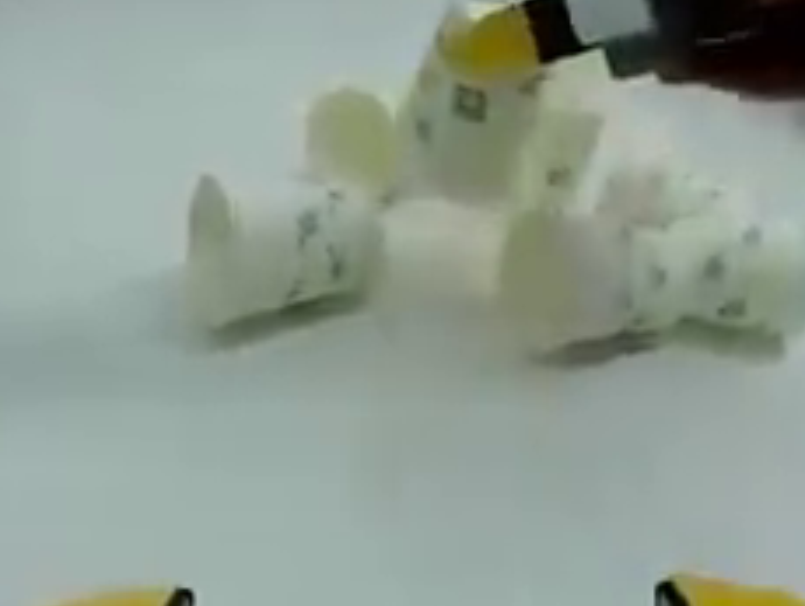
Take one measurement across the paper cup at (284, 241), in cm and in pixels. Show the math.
Real size ≈ 5.8 cm
Edge pixels: (280, 308), (289, 186)
Apparent size = sqrt((289 - 280)^2 + (308 - 186)^2) = 122 px
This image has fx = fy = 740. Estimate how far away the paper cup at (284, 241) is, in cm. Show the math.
Depth = focal length * real size / apparent size = 740 * 5.8 / 122 = 35.2 cm
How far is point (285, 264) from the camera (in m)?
0.341
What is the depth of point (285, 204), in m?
0.348
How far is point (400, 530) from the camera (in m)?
0.273
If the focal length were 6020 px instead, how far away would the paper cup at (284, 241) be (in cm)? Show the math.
Depth = focal length * real size / apparent size = 6020 * 5.8 / 122 = 286.2 cm
